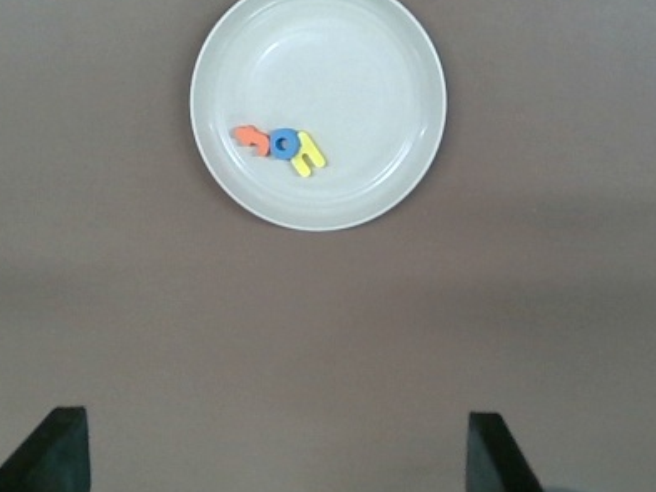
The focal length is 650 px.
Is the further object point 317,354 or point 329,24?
point 317,354

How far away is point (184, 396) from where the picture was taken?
585 mm

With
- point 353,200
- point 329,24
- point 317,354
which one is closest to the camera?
point 329,24

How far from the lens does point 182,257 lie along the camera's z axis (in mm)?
548

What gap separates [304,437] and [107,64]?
0.36 m

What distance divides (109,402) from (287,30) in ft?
1.18

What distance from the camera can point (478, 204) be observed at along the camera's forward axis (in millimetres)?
539

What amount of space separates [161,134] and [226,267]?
0.12 metres

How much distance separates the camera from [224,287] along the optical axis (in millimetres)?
556

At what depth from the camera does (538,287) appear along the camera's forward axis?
1.839 ft

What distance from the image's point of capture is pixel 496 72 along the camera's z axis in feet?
1.67

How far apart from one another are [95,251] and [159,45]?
0.18 meters

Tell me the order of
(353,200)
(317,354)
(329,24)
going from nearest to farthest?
(329,24), (353,200), (317,354)

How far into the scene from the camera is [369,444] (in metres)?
0.60

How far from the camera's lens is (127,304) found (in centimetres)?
55.9

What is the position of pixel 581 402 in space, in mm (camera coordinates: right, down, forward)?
(228, 140, 592)

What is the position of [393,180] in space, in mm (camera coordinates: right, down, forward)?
(52, -53, 518)

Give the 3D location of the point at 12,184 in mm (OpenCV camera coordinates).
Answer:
(-260, -51, 527)

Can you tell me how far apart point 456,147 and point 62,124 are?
12.60 inches

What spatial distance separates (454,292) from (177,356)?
247mm

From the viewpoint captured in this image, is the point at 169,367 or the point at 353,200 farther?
the point at 169,367

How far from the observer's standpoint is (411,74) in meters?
0.50
